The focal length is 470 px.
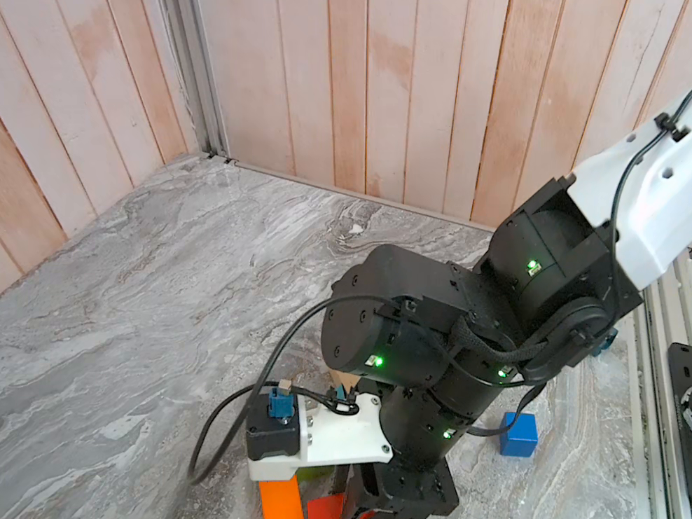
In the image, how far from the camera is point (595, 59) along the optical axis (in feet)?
1.896

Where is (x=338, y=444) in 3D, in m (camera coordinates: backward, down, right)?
(-0.302, 0.112, -0.003)

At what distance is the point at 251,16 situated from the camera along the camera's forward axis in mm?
739

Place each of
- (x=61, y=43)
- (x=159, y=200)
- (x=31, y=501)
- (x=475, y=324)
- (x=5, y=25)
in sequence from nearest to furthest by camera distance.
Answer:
1. (x=475, y=324)
2. (x=31, y=501)
3. (x=5, y=25)
4. (x=61, y=43)
5. (x=159, y=200)

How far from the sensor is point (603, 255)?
0.727ft

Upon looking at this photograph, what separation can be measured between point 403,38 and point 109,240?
0.448 metres

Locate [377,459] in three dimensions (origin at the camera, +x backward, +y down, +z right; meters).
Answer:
(-0.308, 0.126, 0.022)

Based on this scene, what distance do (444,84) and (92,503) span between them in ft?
1.966

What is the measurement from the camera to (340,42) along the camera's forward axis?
0.707m

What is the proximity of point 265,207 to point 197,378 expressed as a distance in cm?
28.0

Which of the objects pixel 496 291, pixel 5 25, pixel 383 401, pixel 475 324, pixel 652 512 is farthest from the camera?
pixel 5 25

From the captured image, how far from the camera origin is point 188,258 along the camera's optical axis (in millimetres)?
645

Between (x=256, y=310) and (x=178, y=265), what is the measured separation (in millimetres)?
124

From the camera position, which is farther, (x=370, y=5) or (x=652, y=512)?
(x=370, y=5)

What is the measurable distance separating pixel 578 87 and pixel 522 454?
460 mm

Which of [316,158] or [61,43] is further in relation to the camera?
[316,158]

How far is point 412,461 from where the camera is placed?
309mm

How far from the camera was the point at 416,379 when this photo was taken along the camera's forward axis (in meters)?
0.256

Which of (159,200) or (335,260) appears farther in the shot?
(159,200)

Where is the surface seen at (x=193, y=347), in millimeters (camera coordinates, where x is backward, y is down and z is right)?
(-540, 90, -152)

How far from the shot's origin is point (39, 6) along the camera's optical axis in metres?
0.607

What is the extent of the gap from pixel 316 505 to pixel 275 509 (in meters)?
0.031

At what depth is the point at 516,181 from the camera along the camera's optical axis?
0.710 metres
